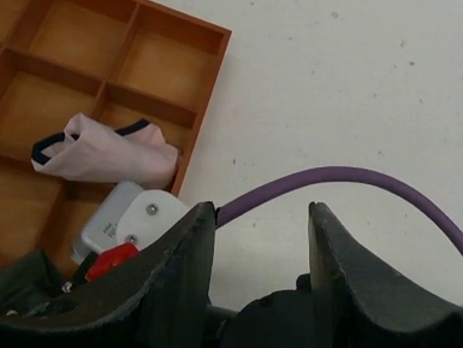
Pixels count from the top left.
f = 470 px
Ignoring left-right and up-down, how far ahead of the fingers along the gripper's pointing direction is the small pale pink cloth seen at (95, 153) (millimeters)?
141 millimeters
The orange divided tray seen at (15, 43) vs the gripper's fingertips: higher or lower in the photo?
higher
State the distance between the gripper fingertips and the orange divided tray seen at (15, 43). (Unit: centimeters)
36.3 centimeters
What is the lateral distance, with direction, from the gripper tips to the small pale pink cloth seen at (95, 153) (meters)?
left: 0.136 meters
